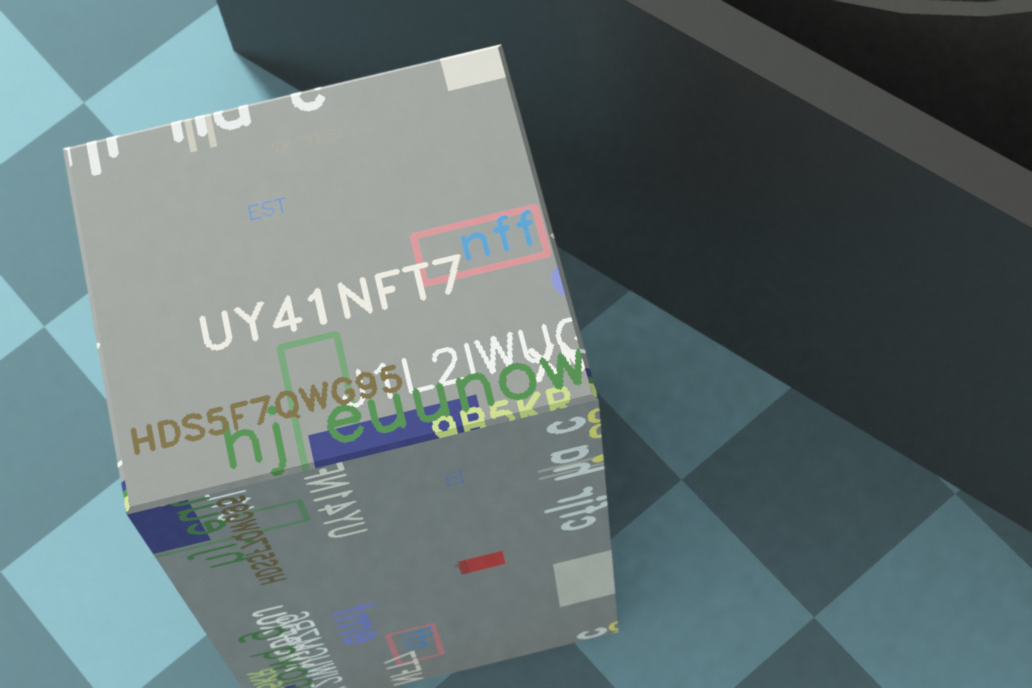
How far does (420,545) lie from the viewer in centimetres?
39.4

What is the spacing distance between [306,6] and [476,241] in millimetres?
135

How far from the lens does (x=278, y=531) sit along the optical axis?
0.37 m

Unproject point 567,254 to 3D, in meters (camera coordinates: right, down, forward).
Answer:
(0.011, -0.020, 0.505)

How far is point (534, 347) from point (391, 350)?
0.02 m

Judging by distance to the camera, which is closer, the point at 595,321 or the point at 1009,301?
the point at 1009,301

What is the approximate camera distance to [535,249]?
364 mm

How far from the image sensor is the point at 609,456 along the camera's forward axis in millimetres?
485

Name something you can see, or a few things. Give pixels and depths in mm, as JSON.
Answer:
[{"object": "box", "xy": [351, 379], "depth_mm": 357}]

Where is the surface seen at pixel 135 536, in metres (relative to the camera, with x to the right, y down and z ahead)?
(-0.081, 0.041, 0.485)

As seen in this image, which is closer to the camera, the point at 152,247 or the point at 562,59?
the point at 152,247

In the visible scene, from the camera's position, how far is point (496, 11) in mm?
426

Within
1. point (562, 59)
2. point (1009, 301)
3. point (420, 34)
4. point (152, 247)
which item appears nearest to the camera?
point (152, 247)

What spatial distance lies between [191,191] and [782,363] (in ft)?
0.52

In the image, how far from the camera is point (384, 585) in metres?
0.41

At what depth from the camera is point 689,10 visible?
389mm

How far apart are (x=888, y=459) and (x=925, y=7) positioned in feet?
0.36

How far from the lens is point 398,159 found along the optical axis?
372mm
